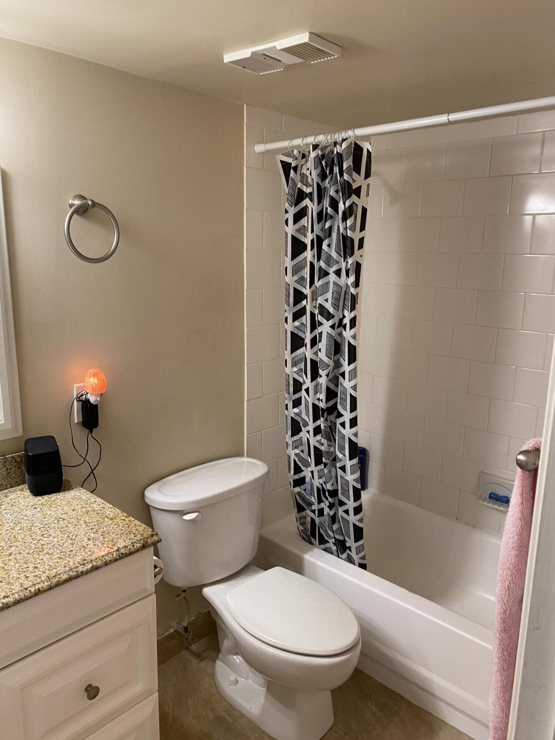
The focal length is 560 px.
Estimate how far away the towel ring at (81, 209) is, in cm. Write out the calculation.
Edges: (91, 199), (92, 263)
Actual size: about 19.0 cm
Size in pixels = sqrt((92 - 91)^2 + (263 - 199)^2) = 64 px
Depth = focal length * actual size / size in pixels = 560 * 19.0 / 64 = 166.2 cm
